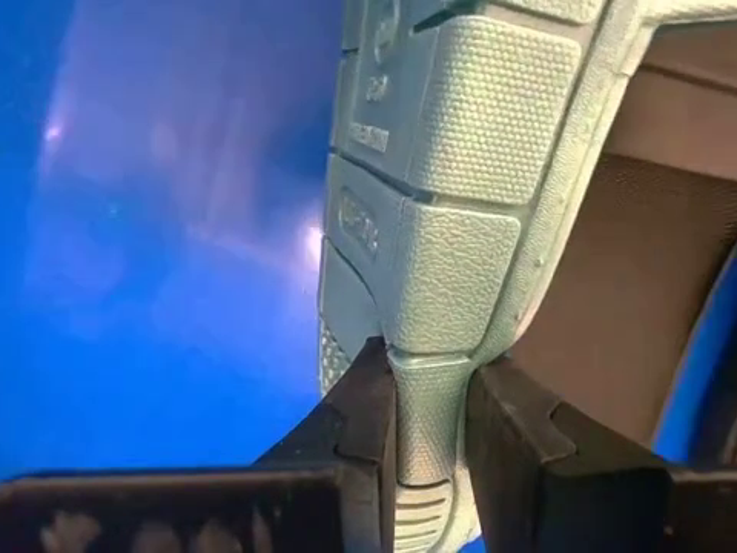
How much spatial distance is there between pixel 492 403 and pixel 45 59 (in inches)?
7.94

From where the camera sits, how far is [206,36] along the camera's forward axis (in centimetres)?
18.5

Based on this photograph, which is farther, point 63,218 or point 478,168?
point 63,218

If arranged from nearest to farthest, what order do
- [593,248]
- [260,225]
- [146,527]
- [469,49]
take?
1. [146,527]
2. [469,49]
3. [593,248]
4. [260,225]

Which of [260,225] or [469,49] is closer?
[469,49]

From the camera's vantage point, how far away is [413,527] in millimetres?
98

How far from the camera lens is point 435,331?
0.270ft

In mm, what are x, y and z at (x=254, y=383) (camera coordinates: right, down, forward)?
(-50, 47, 223)

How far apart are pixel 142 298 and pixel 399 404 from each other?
0.16 metres

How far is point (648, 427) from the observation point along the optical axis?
21.1 centimetres

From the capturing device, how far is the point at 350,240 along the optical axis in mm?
105

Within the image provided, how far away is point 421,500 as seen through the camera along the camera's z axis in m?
0.10

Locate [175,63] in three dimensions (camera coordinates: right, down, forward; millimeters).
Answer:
(-71, -79, 187)

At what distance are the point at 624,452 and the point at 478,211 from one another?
1.51 inches

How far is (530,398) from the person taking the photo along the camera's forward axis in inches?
2.99

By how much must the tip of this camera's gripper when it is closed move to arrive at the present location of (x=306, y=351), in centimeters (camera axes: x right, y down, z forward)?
(-4.2, 1.4, 11.0)

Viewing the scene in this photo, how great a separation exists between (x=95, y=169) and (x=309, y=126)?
3.33 inches

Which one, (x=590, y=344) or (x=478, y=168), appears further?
(x=590, y=344)

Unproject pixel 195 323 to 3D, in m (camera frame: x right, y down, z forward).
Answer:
(-0.073, 0.020, 0.215)

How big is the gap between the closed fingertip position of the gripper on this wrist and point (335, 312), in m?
0.03

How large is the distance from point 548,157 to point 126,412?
217 millimetres

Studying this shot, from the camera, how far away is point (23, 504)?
36 mm

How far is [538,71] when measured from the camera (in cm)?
6.9

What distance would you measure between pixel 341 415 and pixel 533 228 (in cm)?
4.1

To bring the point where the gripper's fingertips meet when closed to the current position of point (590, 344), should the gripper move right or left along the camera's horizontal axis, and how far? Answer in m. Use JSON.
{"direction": "right", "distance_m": 0.072}

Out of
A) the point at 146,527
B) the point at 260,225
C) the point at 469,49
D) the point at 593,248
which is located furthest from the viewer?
the point at 260,225

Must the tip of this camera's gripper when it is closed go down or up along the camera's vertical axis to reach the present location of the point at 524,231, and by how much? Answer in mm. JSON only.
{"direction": "up", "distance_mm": 25}
